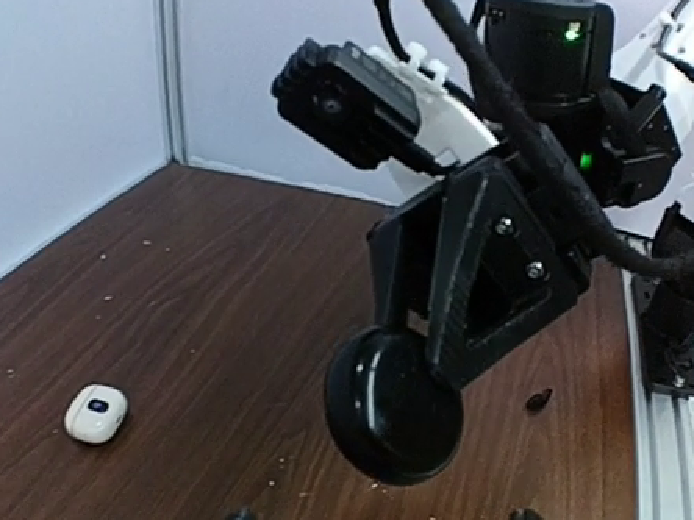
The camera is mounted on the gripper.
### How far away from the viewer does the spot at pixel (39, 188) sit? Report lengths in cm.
62cm

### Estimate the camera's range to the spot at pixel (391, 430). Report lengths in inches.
5in

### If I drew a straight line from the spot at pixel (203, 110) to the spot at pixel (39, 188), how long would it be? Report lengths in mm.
316mm

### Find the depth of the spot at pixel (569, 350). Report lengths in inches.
19in

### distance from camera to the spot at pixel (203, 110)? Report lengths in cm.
83cm

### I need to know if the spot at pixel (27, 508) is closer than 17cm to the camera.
no

